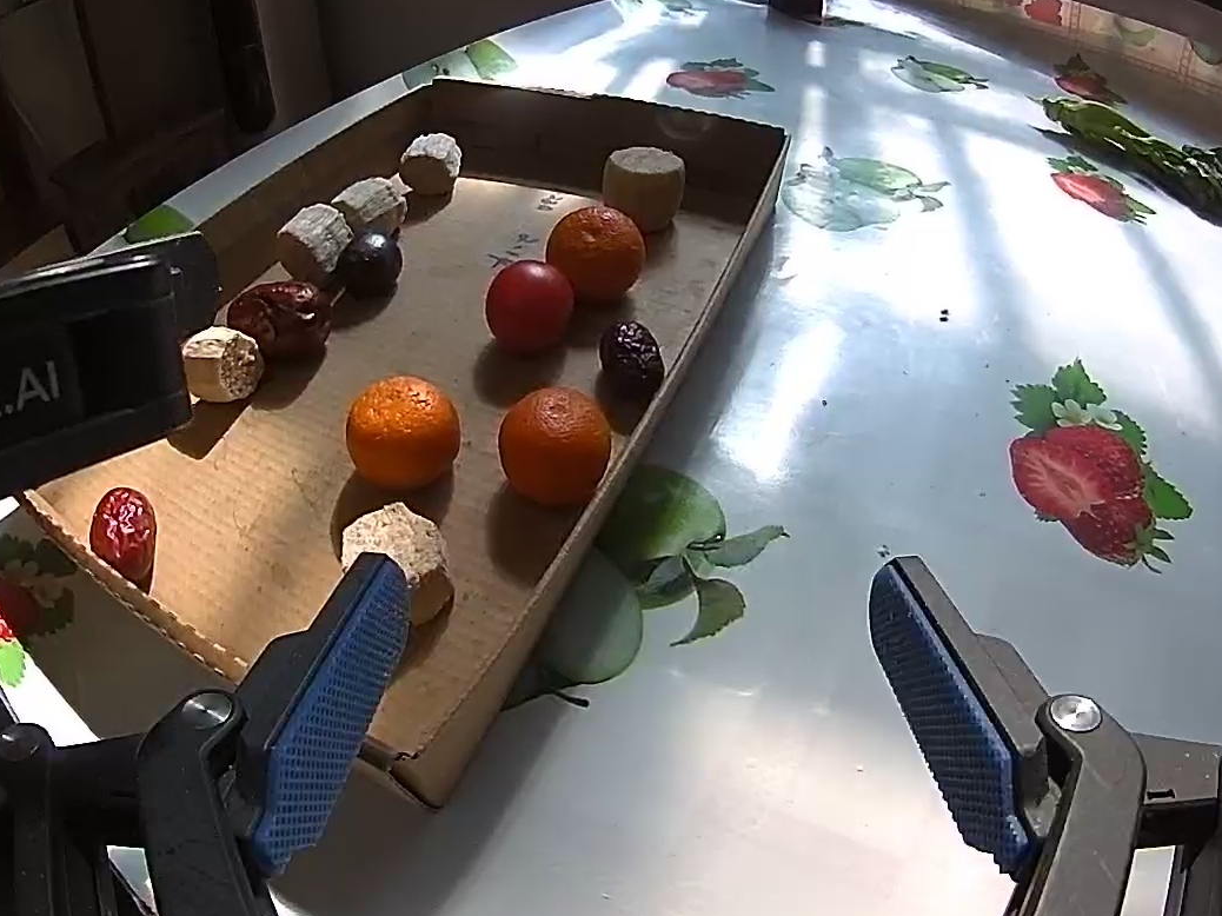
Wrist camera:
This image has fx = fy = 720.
Vertical direction in the photo, the red tomato at 526,301 to the shallow cardboard tray at 258,488: down.
For the shallow cardboard tray at 258,488 to get to the red tomato at 526,301, it must be dragged across the image to the right.
